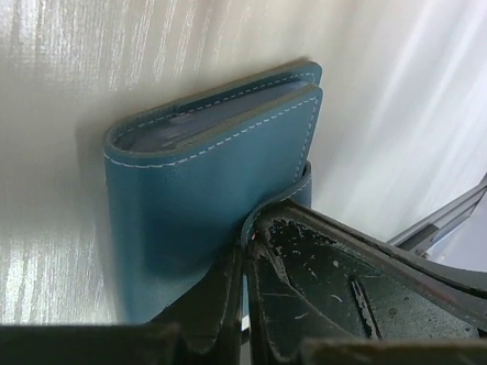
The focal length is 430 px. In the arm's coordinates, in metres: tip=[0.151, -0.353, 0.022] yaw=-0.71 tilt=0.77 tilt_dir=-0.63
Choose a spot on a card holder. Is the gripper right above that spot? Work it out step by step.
Card holder: at (195, 164)
Going straight down, the gripper lands at: (211, 226)
Error right in the picture ≈ -0.014 m
Error up in the picture ≈ 0.050 m
Picture right, in the arm's axes = (cos(yaw), sin(yaw)) = (cos(-0.71), sin(-0.71)) = (0.758, -0.652)
Picture up, in the arm's axes = (-sin(yaw), cos(yaw)) = (0.652, 0.758)
Move = error right × picture right + error up × picture up = -0.014 × (0.758, -0.652) + 0.050 × (0.652, 0.758) = (0.022, 0.047) m
Target = tip + move = (0.151, -0.353) + (0.022, 0.047) = (0.173, -0.306) m
Distance to move = √(0.022² + 0.047²) = 0.052 m
Lined up (within 0.02 m)? 0.052 ≥ 0.02, so no
